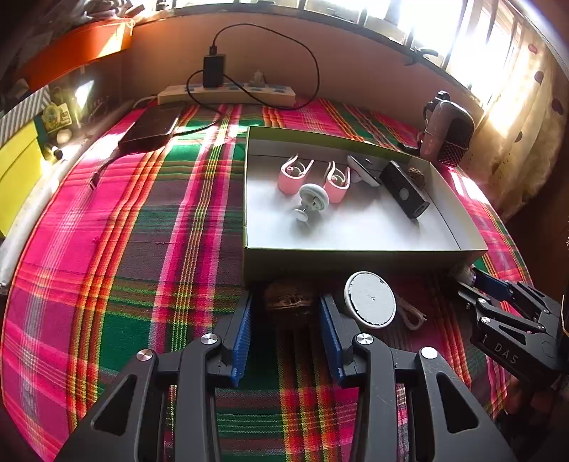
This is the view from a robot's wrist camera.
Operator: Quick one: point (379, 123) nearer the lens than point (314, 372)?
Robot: No.
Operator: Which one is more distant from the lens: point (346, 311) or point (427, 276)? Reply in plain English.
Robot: Of the pair point (346, 311) and point (427, 276), the one farther out is point (427, 276).
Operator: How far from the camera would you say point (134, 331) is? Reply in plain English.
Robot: From where the picture was taken, point (134, 331) is about 10.1 centimetres away.
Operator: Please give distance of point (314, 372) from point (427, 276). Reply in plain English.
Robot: Taking depth into account, point (314, 372) and point (427, 276) are 12.9 centimetres apart.
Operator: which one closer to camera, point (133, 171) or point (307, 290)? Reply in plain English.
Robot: For point (133, 171) versus point (307, 290), closer to the camera is point (307, 290).
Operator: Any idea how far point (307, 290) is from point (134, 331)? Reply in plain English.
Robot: A string stretched from point (307, 290) to point (134, 331) would measure 10.7 centimetres.
